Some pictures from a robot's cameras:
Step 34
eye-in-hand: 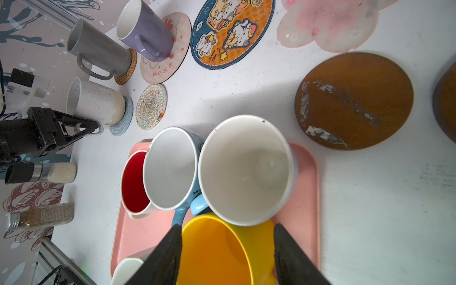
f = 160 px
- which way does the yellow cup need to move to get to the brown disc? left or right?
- right
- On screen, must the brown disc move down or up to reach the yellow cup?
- down
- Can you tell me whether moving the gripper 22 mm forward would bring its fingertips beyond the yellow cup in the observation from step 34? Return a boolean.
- false
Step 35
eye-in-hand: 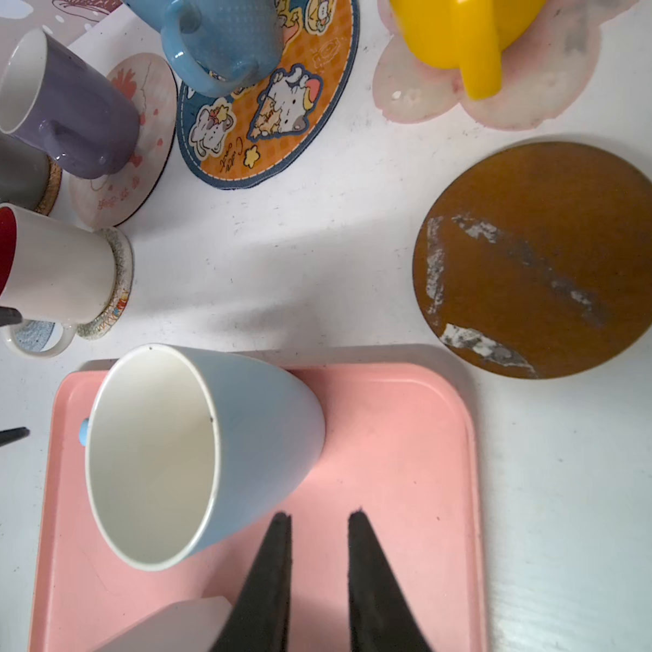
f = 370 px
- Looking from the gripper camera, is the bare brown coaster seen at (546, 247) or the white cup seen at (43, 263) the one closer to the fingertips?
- the bare brown coaster
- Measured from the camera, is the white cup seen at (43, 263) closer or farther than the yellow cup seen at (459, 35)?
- farther
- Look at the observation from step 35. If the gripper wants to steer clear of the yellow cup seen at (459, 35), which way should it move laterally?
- left
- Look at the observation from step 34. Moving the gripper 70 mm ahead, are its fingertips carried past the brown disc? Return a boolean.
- false
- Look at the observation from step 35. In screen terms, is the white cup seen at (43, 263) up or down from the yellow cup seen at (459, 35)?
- down
